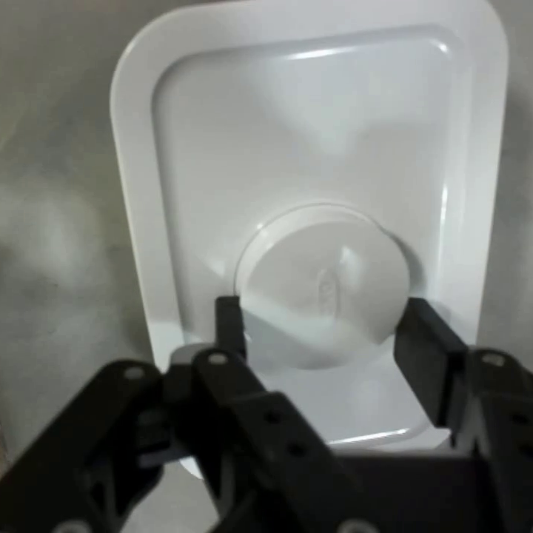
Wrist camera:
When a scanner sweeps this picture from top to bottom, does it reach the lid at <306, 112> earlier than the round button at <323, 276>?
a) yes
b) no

a

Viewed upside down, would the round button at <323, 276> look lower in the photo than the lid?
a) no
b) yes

a

